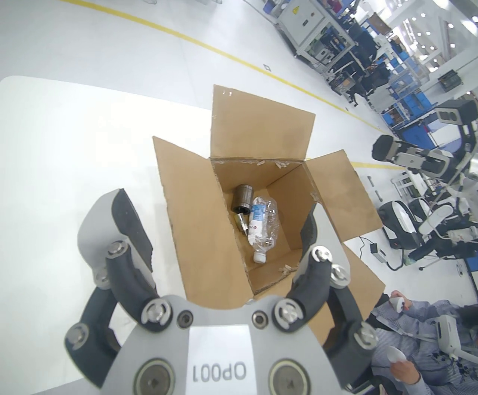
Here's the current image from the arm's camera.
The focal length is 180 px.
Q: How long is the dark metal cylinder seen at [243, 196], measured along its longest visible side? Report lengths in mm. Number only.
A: 81
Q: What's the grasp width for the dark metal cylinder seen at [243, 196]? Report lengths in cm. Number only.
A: 5.3
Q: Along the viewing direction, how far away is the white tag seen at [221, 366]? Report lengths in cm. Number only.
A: 4.8
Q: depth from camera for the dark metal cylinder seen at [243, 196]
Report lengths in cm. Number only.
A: 48.2
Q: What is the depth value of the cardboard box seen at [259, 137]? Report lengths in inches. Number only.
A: 14.4
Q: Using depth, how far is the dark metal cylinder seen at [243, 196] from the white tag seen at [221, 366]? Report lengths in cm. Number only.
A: 43.9
